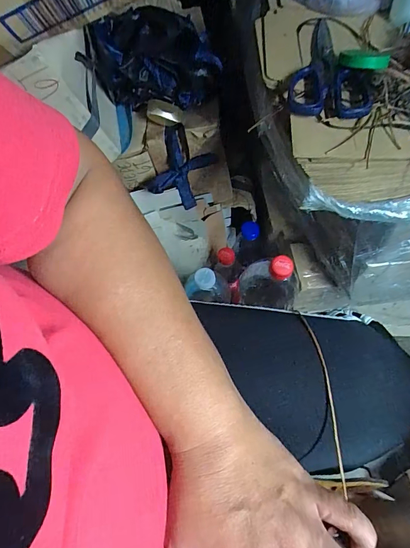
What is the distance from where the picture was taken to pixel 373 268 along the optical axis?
18.47 inches

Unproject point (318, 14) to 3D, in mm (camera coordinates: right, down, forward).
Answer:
(139, -318, 439)

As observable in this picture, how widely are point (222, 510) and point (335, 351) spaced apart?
0.532ft

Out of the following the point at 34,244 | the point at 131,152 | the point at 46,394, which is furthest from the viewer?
the point at 131,152

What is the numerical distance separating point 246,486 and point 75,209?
0.198m

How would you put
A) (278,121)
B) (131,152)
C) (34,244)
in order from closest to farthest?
(34,244) < (278,121) < (131,152)

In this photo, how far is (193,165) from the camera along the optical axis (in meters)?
0.539

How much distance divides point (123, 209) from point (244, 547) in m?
0.212

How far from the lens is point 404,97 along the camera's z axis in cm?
36.8

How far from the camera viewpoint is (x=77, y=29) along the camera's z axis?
0.415 meters

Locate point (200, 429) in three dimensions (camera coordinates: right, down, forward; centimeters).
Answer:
(-0.3, 9.6, 22.1)

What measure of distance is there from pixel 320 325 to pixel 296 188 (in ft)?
0.478

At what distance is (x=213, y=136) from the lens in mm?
498

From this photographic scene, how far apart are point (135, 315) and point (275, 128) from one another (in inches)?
10.93

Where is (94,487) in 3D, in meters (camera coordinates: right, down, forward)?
(-0.053, 0.101, 0.169)

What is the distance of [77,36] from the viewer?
1.385 ft

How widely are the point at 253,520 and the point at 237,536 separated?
0.47 inches

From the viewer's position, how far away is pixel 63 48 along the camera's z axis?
15.92 inches

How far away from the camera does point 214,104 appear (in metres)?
0.514

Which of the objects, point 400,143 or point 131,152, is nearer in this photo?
point 400,143

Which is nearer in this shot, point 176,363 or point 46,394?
point 46,394

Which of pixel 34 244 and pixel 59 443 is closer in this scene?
pixel 59 443

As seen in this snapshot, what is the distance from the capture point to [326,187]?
0.361 m
